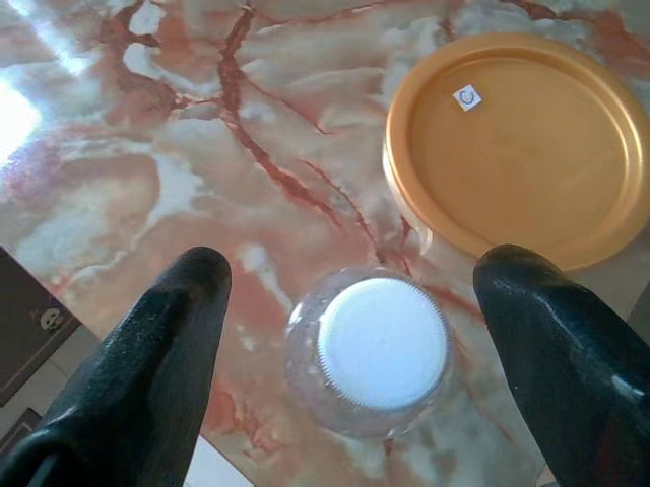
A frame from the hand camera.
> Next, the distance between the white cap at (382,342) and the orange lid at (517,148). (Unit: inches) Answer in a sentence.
I'd say 5.9 in.
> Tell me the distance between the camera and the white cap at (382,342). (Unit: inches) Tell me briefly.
4.2 in, roughly.
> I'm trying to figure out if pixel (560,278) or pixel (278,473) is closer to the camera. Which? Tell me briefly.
Pixel (560,278), I think.
